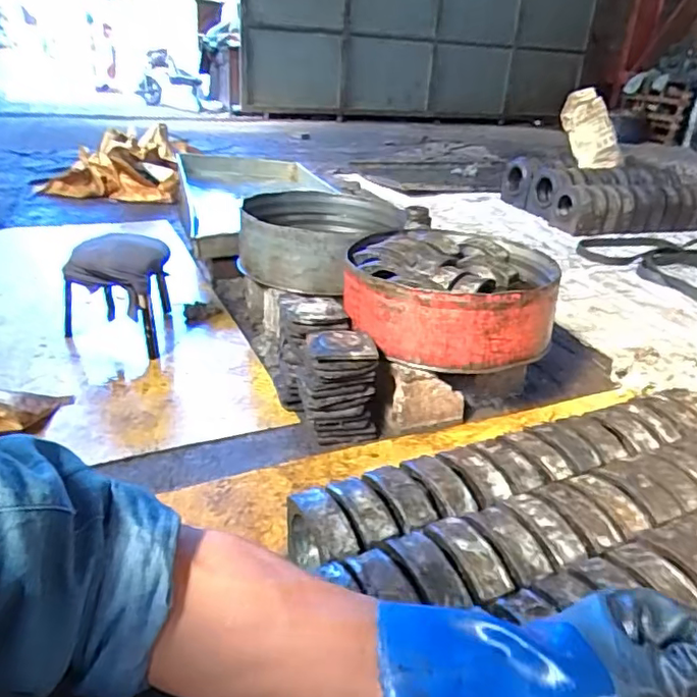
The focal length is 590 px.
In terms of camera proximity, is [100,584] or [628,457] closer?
[100,584]

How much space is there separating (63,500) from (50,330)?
180.3 centimetres

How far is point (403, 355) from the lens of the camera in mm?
1480

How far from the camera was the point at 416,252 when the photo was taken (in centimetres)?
167.4

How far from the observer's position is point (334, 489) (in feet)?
3.494

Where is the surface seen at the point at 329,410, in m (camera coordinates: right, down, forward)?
(-0.046, 0.151, 1.460)

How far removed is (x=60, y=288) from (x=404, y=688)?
2057 mm

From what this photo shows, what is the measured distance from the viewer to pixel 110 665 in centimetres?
34.7

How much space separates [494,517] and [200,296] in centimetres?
155.6

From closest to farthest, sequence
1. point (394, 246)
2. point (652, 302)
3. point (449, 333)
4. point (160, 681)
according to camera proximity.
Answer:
point (160, 681), point (449, 333), point (394, 246), point (652, 302)

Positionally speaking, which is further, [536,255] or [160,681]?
[536,255]

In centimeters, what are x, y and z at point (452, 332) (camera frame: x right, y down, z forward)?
(24.7, -3.7, 140.6)

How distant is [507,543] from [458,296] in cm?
60.6

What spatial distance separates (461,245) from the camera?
69.25 inches

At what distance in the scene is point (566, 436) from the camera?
1253 millimetres

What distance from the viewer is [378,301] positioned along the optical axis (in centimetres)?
144.8

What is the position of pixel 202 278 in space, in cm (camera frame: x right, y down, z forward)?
(-58.1, -27.7, 236.2)

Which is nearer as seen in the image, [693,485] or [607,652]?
[607,652]

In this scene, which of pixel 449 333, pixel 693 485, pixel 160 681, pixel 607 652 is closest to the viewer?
pixel 607 652

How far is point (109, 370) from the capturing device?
1.835 meters

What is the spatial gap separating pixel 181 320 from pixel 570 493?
4.658 feet

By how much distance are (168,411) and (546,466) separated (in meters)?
0.977

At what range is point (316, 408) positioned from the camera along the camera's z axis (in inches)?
57.43
